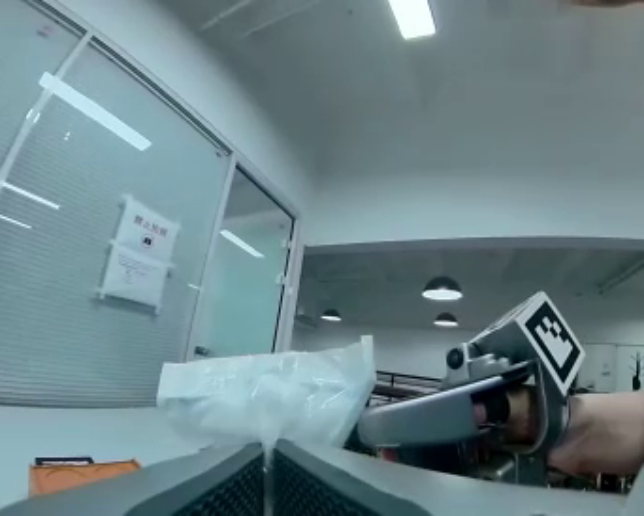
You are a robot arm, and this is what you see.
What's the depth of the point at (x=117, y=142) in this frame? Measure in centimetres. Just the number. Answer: 108.1
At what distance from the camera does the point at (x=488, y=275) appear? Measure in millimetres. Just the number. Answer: 5106
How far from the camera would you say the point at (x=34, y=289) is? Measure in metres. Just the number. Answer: 0.723
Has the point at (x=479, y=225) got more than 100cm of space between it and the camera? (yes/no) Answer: Yes
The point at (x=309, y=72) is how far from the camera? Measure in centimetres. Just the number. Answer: 246.4
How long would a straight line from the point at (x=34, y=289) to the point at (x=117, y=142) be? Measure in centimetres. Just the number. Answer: 75.7
